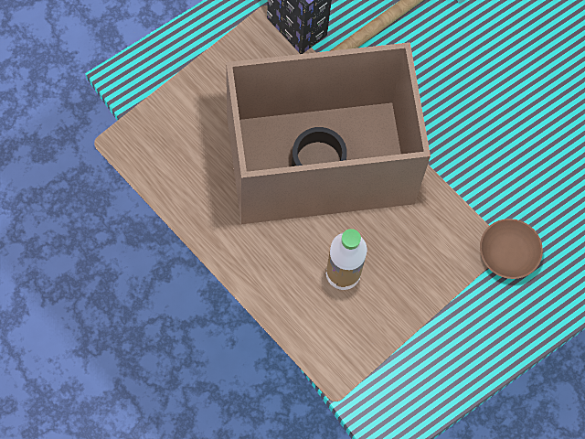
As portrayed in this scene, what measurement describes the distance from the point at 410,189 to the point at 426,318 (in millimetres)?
217

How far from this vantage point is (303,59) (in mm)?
2392

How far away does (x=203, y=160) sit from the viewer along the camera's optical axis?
8.402 ft

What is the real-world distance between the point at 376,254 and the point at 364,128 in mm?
231

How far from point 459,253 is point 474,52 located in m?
0.381

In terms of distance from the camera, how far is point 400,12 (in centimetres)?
264.6

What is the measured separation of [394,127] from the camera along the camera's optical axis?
8.500ft

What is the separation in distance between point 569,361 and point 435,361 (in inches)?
34.91

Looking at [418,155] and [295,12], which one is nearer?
[418,155]

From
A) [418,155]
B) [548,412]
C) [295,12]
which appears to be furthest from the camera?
[548,412]

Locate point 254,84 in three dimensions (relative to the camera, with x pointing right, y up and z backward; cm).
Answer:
(-6.3, 22.3, -245.6)

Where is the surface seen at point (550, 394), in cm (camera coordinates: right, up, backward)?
(56.2, -38.1, -323.5)

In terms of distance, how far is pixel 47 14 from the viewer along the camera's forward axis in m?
3.498

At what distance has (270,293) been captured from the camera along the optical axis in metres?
2.486

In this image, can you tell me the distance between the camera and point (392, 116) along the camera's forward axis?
2.598 metres

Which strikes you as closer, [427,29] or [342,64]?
[342,64]

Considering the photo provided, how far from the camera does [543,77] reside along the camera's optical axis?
2.640 metres
